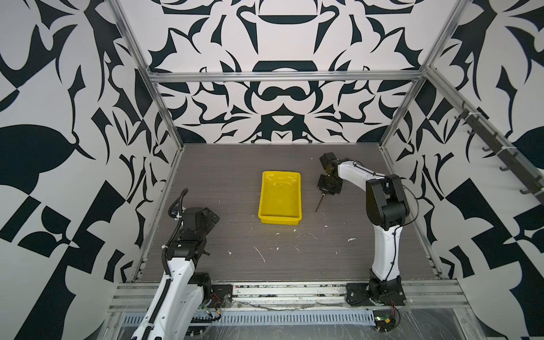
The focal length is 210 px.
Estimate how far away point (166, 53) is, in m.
0.892
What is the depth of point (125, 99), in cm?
83.8
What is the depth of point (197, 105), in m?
1.090
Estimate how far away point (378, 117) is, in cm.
114.1
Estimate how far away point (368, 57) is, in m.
0.912
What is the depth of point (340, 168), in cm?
75.3
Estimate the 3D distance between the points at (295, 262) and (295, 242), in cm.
7.9
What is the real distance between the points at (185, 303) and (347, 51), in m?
1.049
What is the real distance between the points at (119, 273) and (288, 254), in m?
0.630
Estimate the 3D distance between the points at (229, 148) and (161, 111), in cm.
38.6
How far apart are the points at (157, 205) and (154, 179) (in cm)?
13.1
